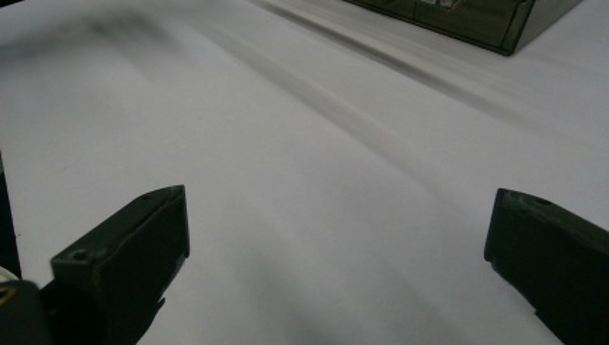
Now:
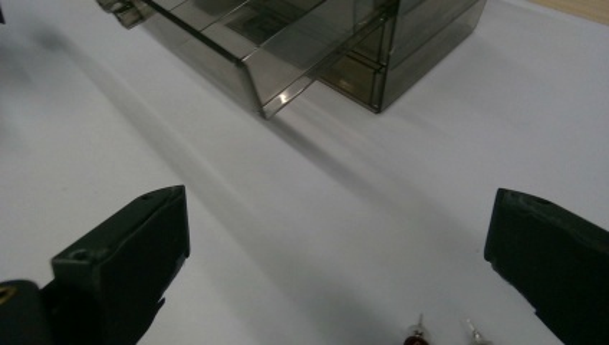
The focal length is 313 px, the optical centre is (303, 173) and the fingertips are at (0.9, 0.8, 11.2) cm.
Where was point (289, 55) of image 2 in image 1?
out of view
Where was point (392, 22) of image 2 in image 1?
out of view
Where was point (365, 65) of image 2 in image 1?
[504, 1]
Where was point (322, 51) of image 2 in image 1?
out of view
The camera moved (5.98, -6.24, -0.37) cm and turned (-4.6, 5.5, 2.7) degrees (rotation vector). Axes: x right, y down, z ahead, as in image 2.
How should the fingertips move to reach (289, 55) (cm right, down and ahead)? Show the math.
Match in image 1: out of view, so can't triangulate
Depth by eye: about 12.5 cm
Right of the camera = (x - centre x) * depth / focal length = (289 - 303) * 12.5 / 313 = -0.6 cm
Down from the camera = (y - centre y) * depth / focal length = (55 - 173) * 12.5 / 313 = -4.7 cm
From the fingertips = (right, down, depth) - fingertips = (-0.6, -4.7, 12.5) - (0.9, 0.8, 11.2) = (-1.5, -5.5, 1.3) cm
Between the fingers? no
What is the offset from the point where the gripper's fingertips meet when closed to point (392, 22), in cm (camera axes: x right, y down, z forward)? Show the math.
Match in image 1: out of view, so can't triangulate
Depth by eye: about 16.0 cm
Right of the camera = (x - centre x) * depth / focal length = (392 - 303) * 16.0 / 313 = 4.5 cm
Down from the camera = (y - centre y) * depth / focal length = (22 - 173) * 16.0 / 313 = -7.7 cm
From the fingertips = (right, down, depth) - fingertips = (4.5, -7.7, 16.0) - (0.9, 0.8, 11.2) = (3.6, -8.5, 4.8) cm
Between the fingers? no
